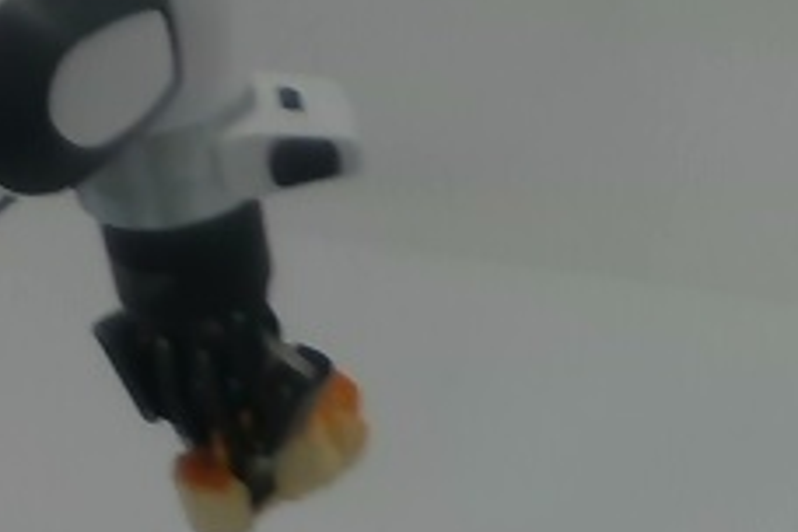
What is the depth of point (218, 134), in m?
0.923
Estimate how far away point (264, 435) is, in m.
1.019
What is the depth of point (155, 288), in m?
0.963
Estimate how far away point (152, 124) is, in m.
0.907
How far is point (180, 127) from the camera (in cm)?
91.2
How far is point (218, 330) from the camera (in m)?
0.995
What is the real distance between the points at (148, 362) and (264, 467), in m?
0.078
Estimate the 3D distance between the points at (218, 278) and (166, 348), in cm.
6.4
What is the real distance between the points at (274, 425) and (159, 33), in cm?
22.4
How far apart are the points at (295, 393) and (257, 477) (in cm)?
8.0
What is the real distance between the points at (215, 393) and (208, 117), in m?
0.154
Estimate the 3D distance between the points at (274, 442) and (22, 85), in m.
0.263
